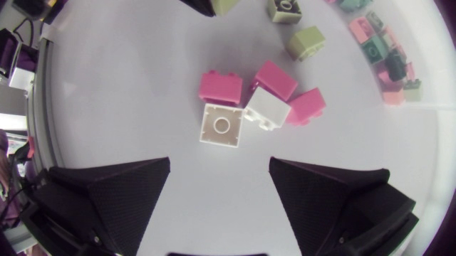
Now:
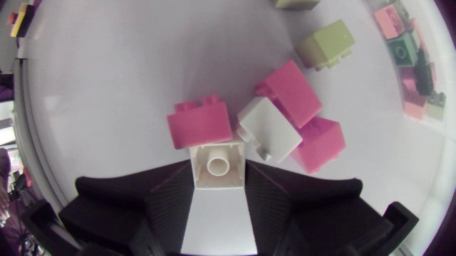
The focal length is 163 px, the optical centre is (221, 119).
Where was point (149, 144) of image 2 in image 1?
[174, 109]
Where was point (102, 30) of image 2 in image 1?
[145, 25]
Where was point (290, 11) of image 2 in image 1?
[282, 24]
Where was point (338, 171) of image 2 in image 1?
[327, 144]
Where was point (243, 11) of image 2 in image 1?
[251, 24]
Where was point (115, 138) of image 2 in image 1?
[143, 104]
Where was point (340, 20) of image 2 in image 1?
[314, 26]
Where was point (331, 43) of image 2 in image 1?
[307, 39]
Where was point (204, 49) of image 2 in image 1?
[224, 45]
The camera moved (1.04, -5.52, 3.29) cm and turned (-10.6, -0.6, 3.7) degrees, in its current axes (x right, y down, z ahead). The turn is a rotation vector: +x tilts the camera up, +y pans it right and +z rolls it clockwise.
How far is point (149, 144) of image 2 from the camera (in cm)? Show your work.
Match in image 1: (174, 109)
Lens distortion: too large to triangulate
Depth ≈ 11.8 cm
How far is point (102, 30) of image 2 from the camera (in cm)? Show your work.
Match in image 1: (145, 25)
Lens distortion: too large to triangulate
Depth ≈ 10.6 cm
